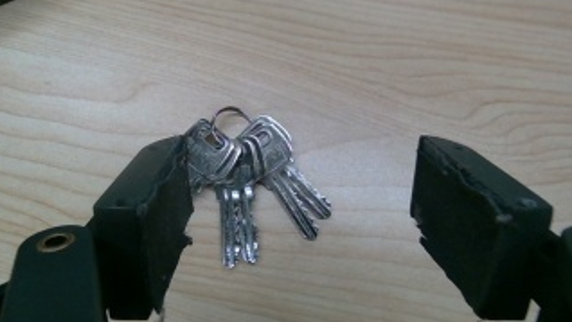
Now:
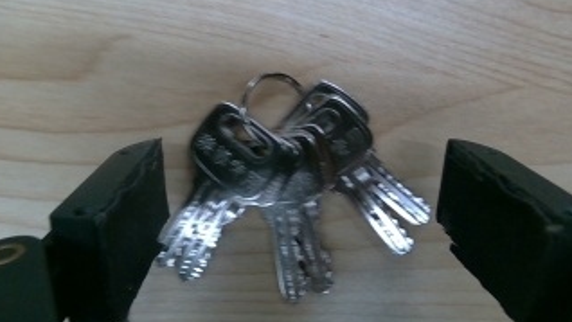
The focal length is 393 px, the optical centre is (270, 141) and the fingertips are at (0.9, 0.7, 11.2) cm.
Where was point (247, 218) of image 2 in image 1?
[205, 199]
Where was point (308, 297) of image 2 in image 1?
[241, 267]
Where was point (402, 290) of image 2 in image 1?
[311, 272]
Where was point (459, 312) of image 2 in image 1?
[357, 298]
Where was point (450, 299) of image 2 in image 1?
[350, 285]
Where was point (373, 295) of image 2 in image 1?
[289, 273]
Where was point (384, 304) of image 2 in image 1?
[297, 283]
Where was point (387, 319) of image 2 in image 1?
[300, 296]
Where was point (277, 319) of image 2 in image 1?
[216, 283]
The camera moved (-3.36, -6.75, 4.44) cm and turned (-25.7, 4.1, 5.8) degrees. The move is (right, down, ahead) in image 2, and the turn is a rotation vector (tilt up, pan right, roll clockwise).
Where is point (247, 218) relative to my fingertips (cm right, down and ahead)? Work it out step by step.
In image 1: (205, 199)
Lens distortion: small
Corrected for the turn = (205, 199) rotated by (25.7, -4.1, -5.8) degrees = (170, 27)
Shift in y = 27 − 218 = -191 px
Pixels from centre = 27 − 141 = -114 px
Depth = (focal length × move down − pixels from centre × move ahead) ÷ shift = (393 × (-6.75) − (-114) × 4.44) ÷ (-191) = (-2652.75 − (-506.16)) ÷ (-191) = -2146.59 ÷ (-191) = 11.2 cm
Right of the camera = (x − centre x) × depth ÷ focal length = (247 − 270) × 11.2 ÷ 393 = -0.7 cm
Down from the camera = (y − centre y) × depth ÷ focal length = (218 − 141) × 11.2 ÷ 393 = 2.2 cm
From the fingertips = (right, down, depth) − fingertips = (-0.7, 2.2, 11.2) − (0.9, 0.7, 11.2) = (-1.6, 1.5, 0.0) cm
Between the fingers? maybe
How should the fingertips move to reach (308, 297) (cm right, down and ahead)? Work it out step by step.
In image 1: (241, 267)
Lens distortion: small
Corrected for the turn = (241, 267) rotated by (25.7, -4.1, -5.8) degrees = (217, 90)
Shift in y = 90 − 297 = -207 px
Pixels from centre = 90 − 141 = -51 px
Depth = (focal length × move down − pixels from centre × move ahead) ÷ shift = (393 × (-6.75) − (-51) × 4.44) ÷ (-207) = (-2652.75 − (-226.44)) ÷ (-207) = -2426.31 ÷ (-207) = 11.7 cm
Right of the camera = (x − centre x) × depth ÷ focal length = (308 − 270) × 11.7 ÷ 393 = 1.1 cm
Down from the camera = (y − centre y) × depth ÷ focal length = (297 − 141) × 11.7 ÷ 393 = 4.6 cm
From the fingertips = (right, down, depth) − fingertips = (1.1, 4.6, 11.7) − (0.9, 0.7, 11.2) = (0.2, 3.9, 0.5) cm
Between the fingers? no
